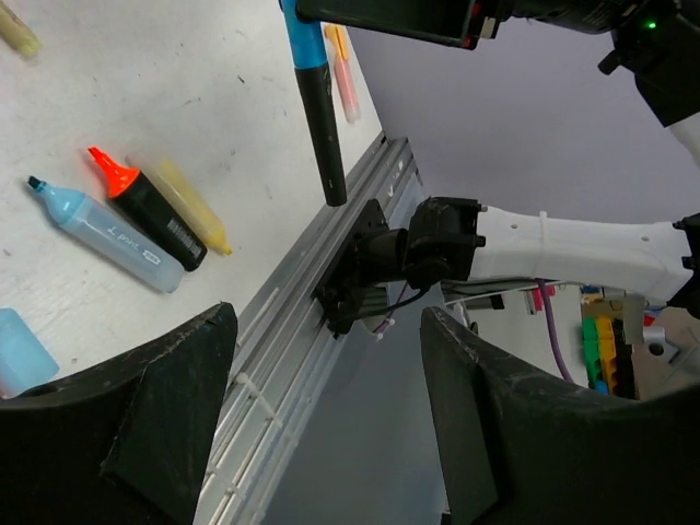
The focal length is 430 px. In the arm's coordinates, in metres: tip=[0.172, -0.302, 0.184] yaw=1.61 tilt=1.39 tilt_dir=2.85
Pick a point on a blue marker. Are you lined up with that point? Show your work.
Blue marker: pixel (310, 57)
Going straight down, the gripper lands at: (58, 344)
Error right in the image ≈ 0.005 m
Error up in the image ≈ 0.123 m
Image right, in the arm's axes = (cos(yaw), sin(yaw)) = (cos(1.61), sin(1.61)) = (-0.039, 0.999)
Image up, in the arm's axes = (-sin(yaw), cos(yaw)) = (-0.999, -0.039)
Move = error right × image right + error up × image up = 0.005 × (-0.039, 0.999) + 0.123 × (-0.999, -0.039) = (-0.123, 0.000) m
Target = tip + move = (0.172, -0.302) + (-0.123, 0.000) = (0.049, -0.302) m
Distance to move = √((-0.123)² + 0.000²) = 0.123 m
Lined up (within 0.02 m)? 0.123 ≥ 0.02, so no
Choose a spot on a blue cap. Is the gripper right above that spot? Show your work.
Blue cap: pixel (27, 366)
Going straight down, the gripper lands at: (58, 344)
Error right in the image ≈ -0.021 m
Error up in the image ≈ -0.014 m
Image right, in the arm's axes = (cos(yaw), sin(yaw)) = (cos(1.61), sin(1.61)) = (-0.039, 0.999)
Image up, in the arm's axes = (-sin(yaw), cos(yaw)) = (-0.999, -0.039)
Move = error right × image right + error up × image up = -0.021 × (-0.039, 0.999) + (-0.014) × (-0.999, -0.039) = (0.015, -0.020) m
Target = tip + move = (0.172, -0.302) + (0.015, -0.020) = (0.187, -0.322) m
Distance to move = √(0.015² + (-0.020)²) = 0.025 m
Lined up (within 0.02 m)? 0.025 ≥ 0.02, so no
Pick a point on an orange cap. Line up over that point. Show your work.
Orange cap: pixel (120, 175)
Going straight down, the gripper lands at: (58, 344)
Error right in the image ≈ 0.007 m
Error up in the image ≈ 0.101 m
Image right, in the arm's axes = (cos(yaw), sin(yaw)) = (cos(1.61), sin(1.61)) = (-0.039, 0.999)
Image up, in the arm's axes = (-sin(yaw), cos(yaw)) = (-0.999, -0.039)
Move = error right × image right + error up × image up = 0.007 × (-0.039, 0.999) + 0.101 × (-0.999, -0.039) = (-0.101, 0.003) m
Target = tip + move = (0.172, -0.302) + (-0.101, 0.003) = (0.071, -0.299) m
Distance to move = √((-0.101)² + 0.003²) = 0.101 m
Lined up before moving (within 0.02 m)? 0.101 ≥ 0.02, so no
